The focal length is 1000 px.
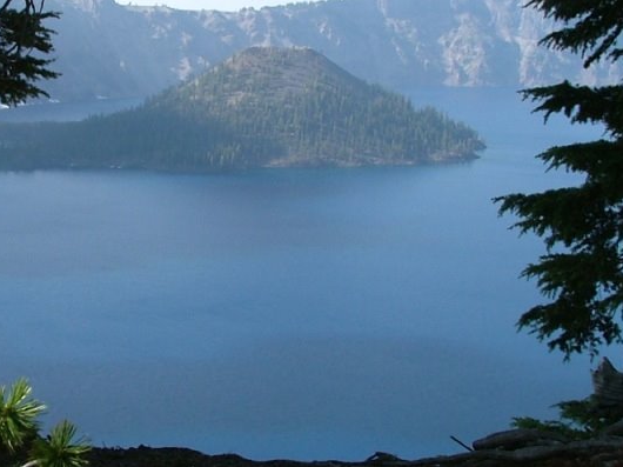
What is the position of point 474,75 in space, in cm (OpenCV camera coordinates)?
(371, -362, 2310)

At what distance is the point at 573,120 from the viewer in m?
6.00

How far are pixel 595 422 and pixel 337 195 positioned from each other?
31.9ft

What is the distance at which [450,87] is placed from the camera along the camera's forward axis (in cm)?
2329

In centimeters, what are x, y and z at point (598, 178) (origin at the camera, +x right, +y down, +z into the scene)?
(151, -30, 542)

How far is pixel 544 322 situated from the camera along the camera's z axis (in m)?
6.02

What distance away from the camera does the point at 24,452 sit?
3.56 meters

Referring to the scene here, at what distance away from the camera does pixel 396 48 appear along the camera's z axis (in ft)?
81.9

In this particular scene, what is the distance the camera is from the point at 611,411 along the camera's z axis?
5.04 meters

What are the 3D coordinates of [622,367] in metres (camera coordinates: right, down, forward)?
(2.50, 1.07, 8.35)

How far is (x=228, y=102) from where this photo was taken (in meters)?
16.5

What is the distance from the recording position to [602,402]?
16.4 feet

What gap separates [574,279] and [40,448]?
448cm

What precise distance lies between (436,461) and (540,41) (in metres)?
2.99

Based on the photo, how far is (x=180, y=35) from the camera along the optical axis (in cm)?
2669

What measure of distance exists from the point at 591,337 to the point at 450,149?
33.7 ft

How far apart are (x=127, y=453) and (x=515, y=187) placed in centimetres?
1018
